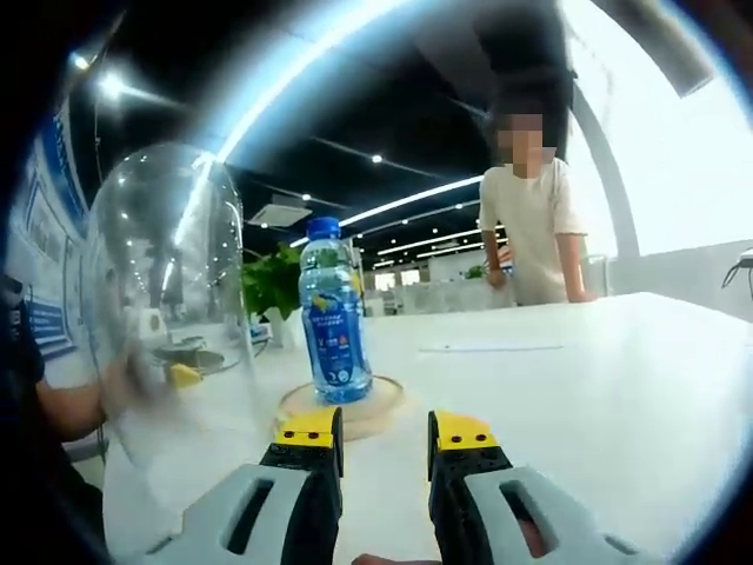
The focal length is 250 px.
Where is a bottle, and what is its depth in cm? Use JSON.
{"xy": [331, 300], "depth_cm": 25.0}
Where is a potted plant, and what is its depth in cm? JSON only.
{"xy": [271, 277], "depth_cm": 64.5}
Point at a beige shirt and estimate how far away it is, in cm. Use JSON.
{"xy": [534, 208], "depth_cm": 88.7}
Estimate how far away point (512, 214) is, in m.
0.988
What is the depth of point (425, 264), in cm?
550.9
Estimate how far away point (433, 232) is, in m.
5.454
